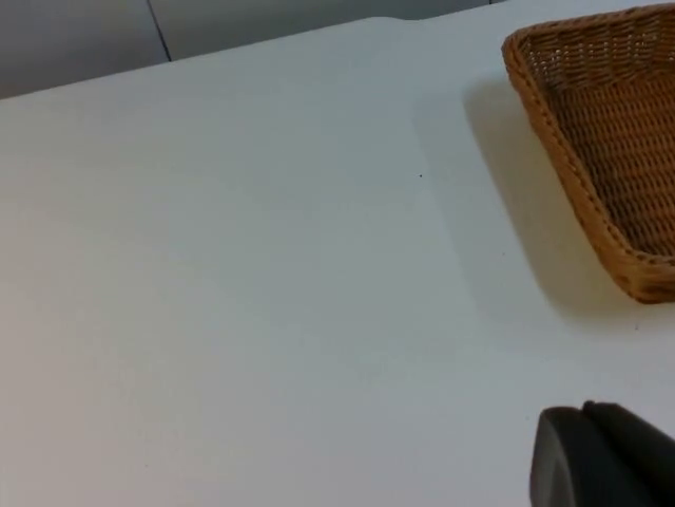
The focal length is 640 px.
The estimated depth of the basket near 606,138 from the camera is 22.5 in.
The spot at pixel 24,247 appears at a camera distance of 22.9 in.
From the viewpoint of this photo, the spot at pixel 148,188 is 24.3 in away.
The camera is separated from the spot at pixel 72,283 by 21.4 in.
Relative to the camera, the spot at pixel 227,187 sits at a depth of 23.7 in.
The depth of the spot at pixel 396,465 is 16.0 in.
From the lens, the spot at pixel 410,353 is about 18.1 in away.
The z-distance from the camera to the spot at pixel 315,117 is 25.9 in.
